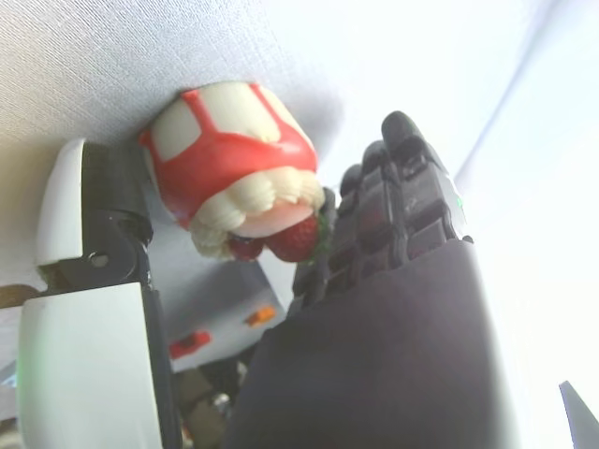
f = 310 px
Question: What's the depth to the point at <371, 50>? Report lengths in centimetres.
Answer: 14.2 centimetres

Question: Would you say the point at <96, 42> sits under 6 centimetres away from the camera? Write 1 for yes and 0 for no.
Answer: 0

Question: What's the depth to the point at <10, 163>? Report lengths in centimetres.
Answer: 9.7 centimetres

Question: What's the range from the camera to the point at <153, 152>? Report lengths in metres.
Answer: 0.110 metres

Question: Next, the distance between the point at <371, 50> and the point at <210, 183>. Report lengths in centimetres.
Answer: 9.9 centimetres

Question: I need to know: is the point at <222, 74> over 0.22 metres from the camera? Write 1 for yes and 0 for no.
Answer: 0

